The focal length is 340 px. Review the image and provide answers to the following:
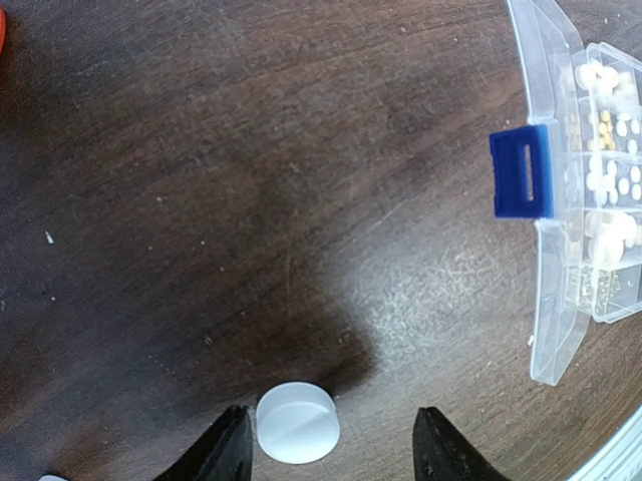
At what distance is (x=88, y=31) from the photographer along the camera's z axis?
0.080 metres

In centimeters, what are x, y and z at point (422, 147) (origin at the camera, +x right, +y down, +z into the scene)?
(3.1, -3.5, 10.8)

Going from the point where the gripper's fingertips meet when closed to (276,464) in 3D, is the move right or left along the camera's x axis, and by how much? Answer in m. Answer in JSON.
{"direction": "left", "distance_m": 0.023}

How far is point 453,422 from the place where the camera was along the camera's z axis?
0.128m

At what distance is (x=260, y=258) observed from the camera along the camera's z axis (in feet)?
0.340

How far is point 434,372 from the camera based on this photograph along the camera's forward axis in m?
0.122

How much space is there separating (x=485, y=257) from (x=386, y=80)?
73 millimetres

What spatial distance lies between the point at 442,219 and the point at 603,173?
0.307 feet

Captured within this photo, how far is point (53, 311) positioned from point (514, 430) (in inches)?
8.29

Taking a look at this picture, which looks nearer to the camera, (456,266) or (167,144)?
(167,144)

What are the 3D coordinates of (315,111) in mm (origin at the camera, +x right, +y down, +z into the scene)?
(-5, -43, 100)

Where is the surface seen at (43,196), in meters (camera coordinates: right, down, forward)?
(-0.099, -0.018, 0.087)

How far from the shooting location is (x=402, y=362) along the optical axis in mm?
118

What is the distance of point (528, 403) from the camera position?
13.6cm

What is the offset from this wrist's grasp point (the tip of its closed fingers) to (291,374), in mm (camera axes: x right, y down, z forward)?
(-14, -10, 18)

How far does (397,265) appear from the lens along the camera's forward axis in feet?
0.368

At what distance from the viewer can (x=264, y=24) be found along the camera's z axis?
0.092 m

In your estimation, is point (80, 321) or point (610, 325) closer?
point (80, 321)

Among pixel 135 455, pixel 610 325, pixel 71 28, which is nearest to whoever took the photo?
pixel 71 28

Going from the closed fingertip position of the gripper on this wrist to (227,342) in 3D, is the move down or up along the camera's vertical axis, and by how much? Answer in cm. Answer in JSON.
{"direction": "up", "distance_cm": 2.3}

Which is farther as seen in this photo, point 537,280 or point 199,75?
point 537,280

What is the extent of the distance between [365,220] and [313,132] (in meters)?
0.033

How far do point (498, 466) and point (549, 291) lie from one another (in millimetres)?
125

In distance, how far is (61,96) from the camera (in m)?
0.082

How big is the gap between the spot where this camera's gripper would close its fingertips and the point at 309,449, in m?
0.017

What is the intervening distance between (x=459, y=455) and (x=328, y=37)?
0.125 metres

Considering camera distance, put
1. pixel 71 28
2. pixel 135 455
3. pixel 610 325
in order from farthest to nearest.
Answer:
pixel 610 325
pixel 135 455
pixel 71 28
